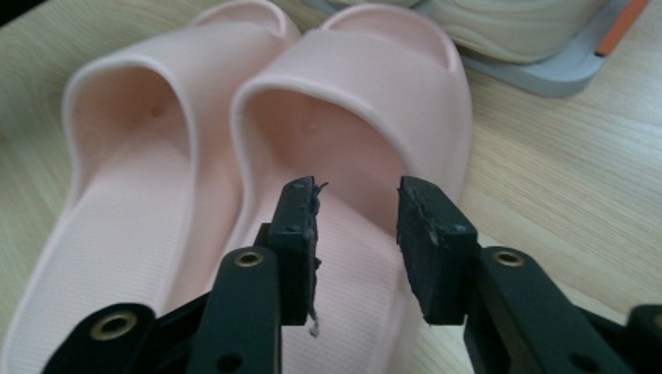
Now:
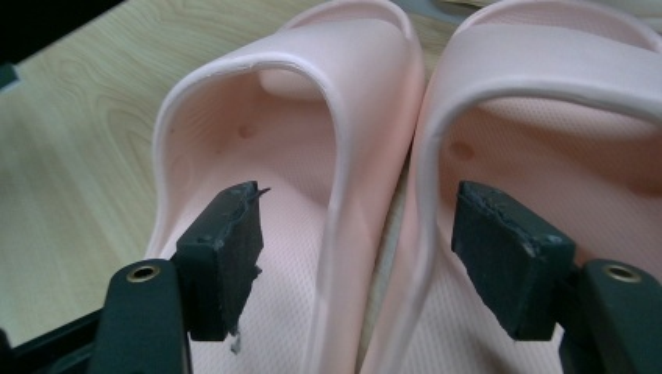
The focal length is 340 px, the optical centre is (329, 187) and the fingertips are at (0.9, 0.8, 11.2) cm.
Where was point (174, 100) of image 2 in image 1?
[74, 87]
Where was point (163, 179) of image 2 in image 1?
[75, 150]
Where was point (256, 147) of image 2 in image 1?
[164, 125]
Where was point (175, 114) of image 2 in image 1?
[78, 98]
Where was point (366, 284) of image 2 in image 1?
[228, 224]
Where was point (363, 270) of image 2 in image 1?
[225, 214]
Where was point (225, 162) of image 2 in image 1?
[137, 137]
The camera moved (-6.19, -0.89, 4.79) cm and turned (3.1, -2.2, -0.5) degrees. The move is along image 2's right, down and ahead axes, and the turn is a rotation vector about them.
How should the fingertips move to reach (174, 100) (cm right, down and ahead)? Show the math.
In image 1: (74, 87)
Lens distortion: small
With the camera's turn undone = (74, 87) rotated by (-3.1, 2.2, 0.5) degrees = (98, 107)
Parallax in x = 98 - 174 = -76 px
Pixels from centre = 98 - 329 = -231 px
Depth = (focal length × move right - pixels from centre × move ahead) / parallax = (340 × (-6.19) - (-231) × 4.79) / (-76) = (-2104.6 - (-1106.49)) / (-76) = -998.11 / (-76) = 13.1 cm
Right of the camera = (x - centre x) × depth / focal length = (174 - 329) × 13.1 / 340 = -6.0 cm
Down from the camera = (y - centre y) × depth / focal length = (100 - 187) × 13.1 / 340 = -3.4 cm
From the fingertips = (right, down, depth) - fingertips = (-6.0, -3.4, 13.1) - (0.9, 0.8, 11.2) = (-6.9, -4.2, 1.9) cm
Between the fingers? no
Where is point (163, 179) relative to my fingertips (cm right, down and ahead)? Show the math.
In image 1: (75, 150)
Lens distortion: small
With the camera's turn undone = (75, 150) rotated by (-3.1, 2.2, 0.5) degrees = (96, 167)
Parallax in x = 96 - 163 = -67 px
Pixels from centre = 96 - 329 = -233 px
Depth = (focal length × move right - pixels from centre × move ahead) / parallax = (340 × (-6.19) - (-233) × 4.79) / (-67) = (-2104.6 - (-1116.07)) / (-67) = -988.53 / (-67) = 14.8 cm
Right of the camera = (x - centre x) × depth / focal length = (163 - 329) × 14.8 / 340 = -7.2 cm
Down from the camera = (y - centre y) × depth / focal length = (179 - 187) × 14.8 / 340 = -0.3 cm
From the fingertips = (right, down, depth) - fingertips = (-7.2, -0.3, 14.8) - (0.9, 0.8, 11.2) = (-8.1, -1.1, 3.6) cm
Between the fingers? no
